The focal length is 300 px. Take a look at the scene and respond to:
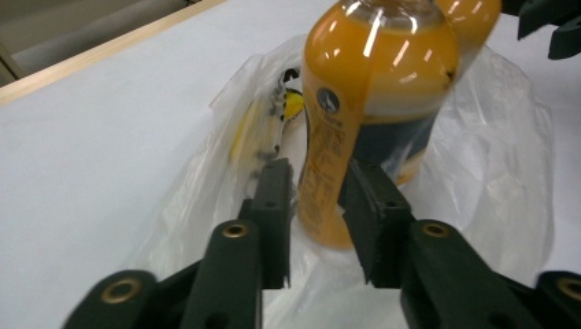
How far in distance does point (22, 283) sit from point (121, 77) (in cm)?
21.0

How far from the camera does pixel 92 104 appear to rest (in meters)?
0.281

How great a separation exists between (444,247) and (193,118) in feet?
0.814

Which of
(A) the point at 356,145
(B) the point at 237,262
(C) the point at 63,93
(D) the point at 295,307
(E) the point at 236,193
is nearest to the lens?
(B) the point at 237,262

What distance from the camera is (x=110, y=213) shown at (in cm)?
20.9

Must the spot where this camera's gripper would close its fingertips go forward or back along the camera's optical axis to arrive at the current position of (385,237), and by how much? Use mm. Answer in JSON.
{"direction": "back", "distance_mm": 38}

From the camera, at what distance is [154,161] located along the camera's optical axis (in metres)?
0.240

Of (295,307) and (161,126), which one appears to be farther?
(161,126)

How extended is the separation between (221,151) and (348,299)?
142mm

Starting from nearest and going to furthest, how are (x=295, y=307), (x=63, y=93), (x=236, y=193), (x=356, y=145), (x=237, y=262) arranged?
(x=237, y=262), (x=356, y=145), (x=295, y=307), (x=236, y=193), (x=63, y=93)

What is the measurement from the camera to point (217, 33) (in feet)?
1.219

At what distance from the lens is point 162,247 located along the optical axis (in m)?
0.195

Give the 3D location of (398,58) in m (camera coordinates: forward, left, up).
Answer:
(0.101, -0.037, 0.036)

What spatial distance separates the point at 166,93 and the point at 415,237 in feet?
0.936

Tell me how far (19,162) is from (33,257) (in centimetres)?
9.4

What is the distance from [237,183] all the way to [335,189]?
0.101 metres

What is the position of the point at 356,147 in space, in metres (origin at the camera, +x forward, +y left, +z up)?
(0.110, -0.024, 0.006)

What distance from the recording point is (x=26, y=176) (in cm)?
22.8

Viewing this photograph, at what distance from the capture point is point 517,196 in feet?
0.743

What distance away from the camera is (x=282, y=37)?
1.209 feet

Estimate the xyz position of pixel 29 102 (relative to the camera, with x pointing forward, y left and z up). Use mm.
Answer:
(282, 250, 60)

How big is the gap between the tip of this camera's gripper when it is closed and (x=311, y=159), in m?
0.032

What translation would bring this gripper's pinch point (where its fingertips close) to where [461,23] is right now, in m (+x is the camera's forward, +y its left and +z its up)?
(0.010, -0.062, 0.067)

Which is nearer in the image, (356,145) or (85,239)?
(356,145)

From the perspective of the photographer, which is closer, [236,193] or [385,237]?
[385,237]

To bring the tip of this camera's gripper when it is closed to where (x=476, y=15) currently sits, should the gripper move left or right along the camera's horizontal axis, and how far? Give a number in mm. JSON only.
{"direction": "right", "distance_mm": 68}

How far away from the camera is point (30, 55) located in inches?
49.91
